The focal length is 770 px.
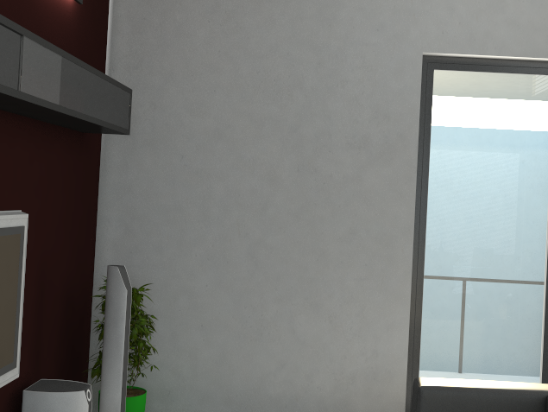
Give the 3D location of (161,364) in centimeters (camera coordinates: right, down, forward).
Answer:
(-79, 112, 550)

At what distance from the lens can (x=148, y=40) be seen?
18.0ft

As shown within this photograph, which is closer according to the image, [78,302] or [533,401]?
[533,401]

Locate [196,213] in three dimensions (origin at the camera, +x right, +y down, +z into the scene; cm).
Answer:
(-55, 5, 547)

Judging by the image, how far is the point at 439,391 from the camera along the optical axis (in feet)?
13.3

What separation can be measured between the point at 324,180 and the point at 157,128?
1.25 metres

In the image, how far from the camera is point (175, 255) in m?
5.48

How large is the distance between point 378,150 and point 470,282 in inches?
45.7

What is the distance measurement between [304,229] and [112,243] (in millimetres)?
1365

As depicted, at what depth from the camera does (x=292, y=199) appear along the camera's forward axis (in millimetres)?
5424

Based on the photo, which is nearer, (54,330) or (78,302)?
(54,330)

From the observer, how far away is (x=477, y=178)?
544 centimetres

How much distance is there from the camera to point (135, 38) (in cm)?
549

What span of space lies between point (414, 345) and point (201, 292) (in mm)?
1569

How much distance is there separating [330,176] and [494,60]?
1.46 m

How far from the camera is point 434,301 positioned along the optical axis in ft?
17.9

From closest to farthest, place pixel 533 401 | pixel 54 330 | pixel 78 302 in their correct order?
pixel 533 401 → pixel 54 330 → pixel 78 302

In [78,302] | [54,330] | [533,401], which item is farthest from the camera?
[78,302]

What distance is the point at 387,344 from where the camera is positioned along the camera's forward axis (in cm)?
539

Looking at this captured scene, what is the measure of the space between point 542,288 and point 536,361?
0.52 m

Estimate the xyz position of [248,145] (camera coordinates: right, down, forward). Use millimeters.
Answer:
(-182, -430, 5441)

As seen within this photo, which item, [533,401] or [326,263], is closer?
[533,401]

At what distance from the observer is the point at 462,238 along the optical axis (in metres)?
5.45
